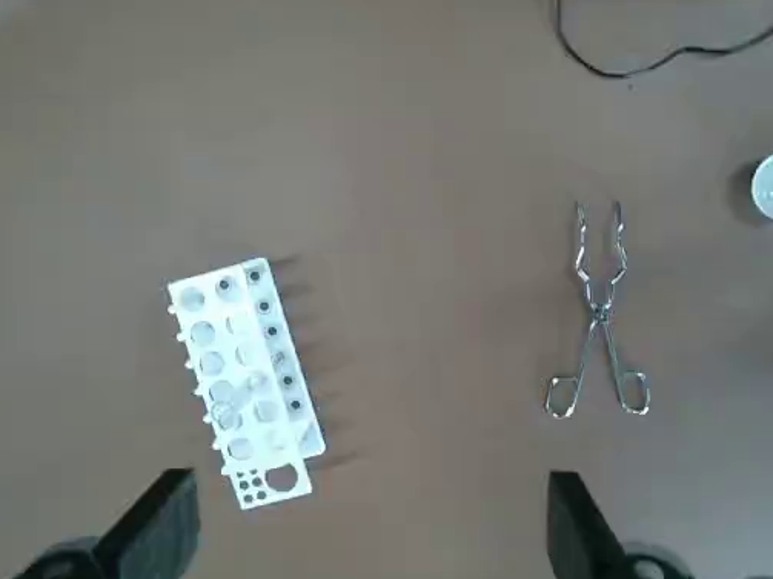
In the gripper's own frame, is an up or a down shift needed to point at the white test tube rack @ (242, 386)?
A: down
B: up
A
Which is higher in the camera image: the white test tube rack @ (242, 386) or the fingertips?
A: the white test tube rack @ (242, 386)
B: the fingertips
A
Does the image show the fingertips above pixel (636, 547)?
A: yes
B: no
A
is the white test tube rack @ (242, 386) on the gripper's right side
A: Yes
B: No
B
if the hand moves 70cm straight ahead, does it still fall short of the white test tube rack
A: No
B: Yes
A
